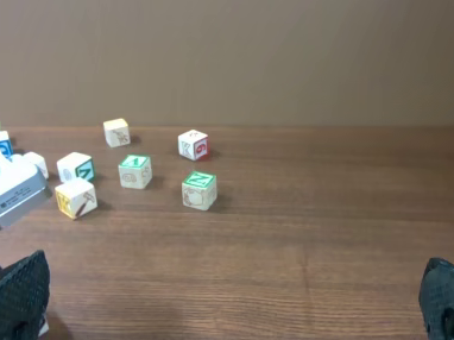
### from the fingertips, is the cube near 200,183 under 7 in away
no

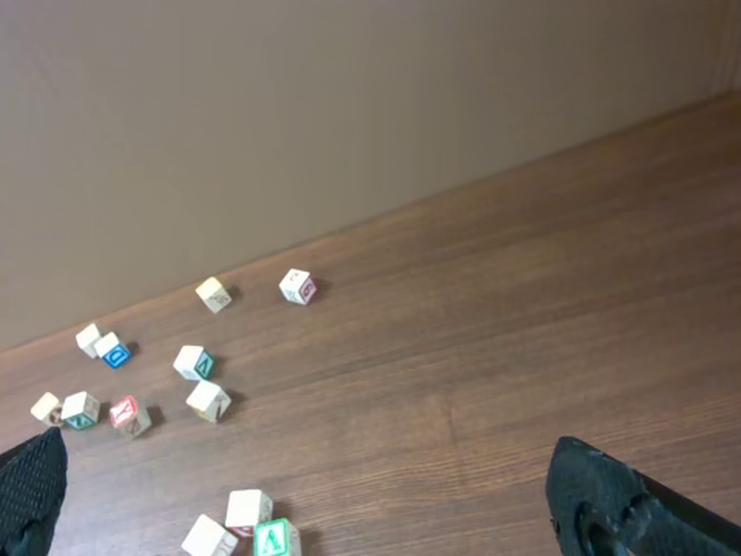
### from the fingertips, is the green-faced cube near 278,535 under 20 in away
yes

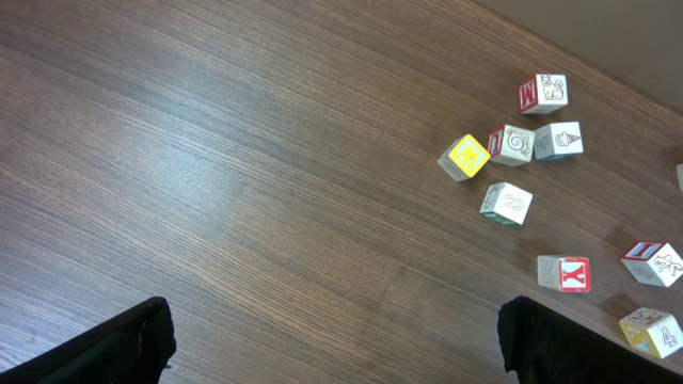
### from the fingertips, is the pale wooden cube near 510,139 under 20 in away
yes

